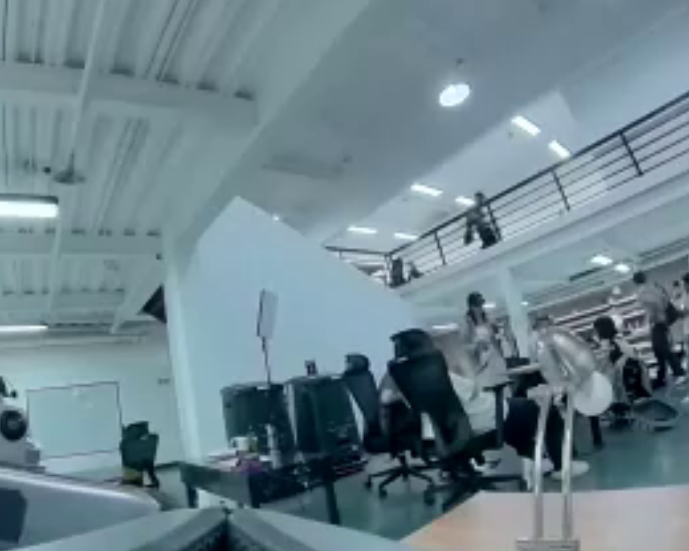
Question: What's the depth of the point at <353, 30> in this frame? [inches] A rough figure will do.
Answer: 68 in

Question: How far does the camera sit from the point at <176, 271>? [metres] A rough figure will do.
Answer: 3.21 m

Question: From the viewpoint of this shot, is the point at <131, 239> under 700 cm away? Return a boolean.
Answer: True

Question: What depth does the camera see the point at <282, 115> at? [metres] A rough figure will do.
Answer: 2.16 m

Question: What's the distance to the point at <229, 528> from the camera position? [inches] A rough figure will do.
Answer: 3 in

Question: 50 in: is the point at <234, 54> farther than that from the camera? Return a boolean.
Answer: True

